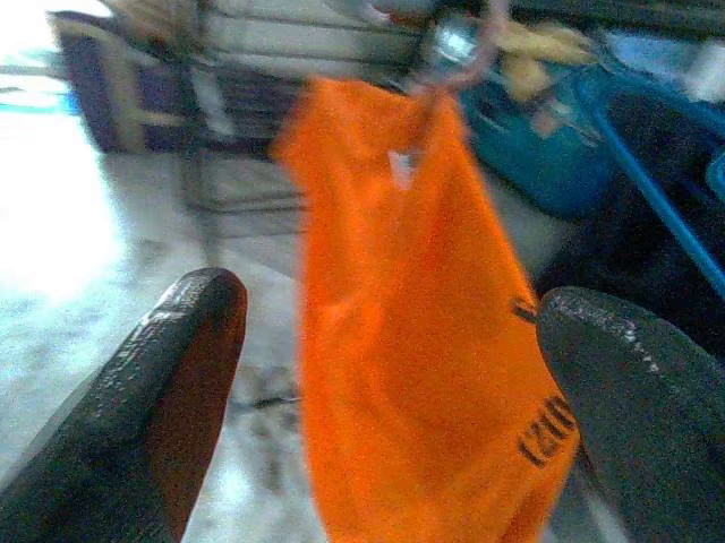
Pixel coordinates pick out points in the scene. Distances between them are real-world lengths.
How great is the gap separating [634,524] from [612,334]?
29 millimetres

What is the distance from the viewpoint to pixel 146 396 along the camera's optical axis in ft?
0.199

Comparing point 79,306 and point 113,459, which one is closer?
point 113,459

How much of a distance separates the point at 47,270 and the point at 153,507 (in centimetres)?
107.5

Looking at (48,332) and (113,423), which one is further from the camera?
(48,332)

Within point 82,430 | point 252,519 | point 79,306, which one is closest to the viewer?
point 82,430

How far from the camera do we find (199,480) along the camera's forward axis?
0.077m

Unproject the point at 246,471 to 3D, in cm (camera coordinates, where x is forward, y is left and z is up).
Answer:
(73.0, 19.4, -31.7)

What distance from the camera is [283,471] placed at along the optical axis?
73.8 cm

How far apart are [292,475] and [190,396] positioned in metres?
0.739

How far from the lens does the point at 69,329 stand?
856mm

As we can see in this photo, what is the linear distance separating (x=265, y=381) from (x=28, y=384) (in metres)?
0.396

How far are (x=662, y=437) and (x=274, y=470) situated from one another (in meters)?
0.760

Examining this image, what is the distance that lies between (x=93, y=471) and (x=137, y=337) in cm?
2.0

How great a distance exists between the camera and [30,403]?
76.3 centimetres

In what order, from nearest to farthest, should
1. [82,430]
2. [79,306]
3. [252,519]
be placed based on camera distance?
[82,430] → [252,519] → [79,306]

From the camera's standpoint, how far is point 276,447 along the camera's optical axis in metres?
0.762

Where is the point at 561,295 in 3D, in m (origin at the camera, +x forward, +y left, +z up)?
(0.094, -0.039, -0.005)

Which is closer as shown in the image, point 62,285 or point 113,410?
point 113,410

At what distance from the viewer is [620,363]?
0.239ft

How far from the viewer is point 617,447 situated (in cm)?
7.3

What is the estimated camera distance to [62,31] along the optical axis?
127.6 cm

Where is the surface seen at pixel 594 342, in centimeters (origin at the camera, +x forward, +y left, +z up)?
(8.0, -3.9, -1.2)
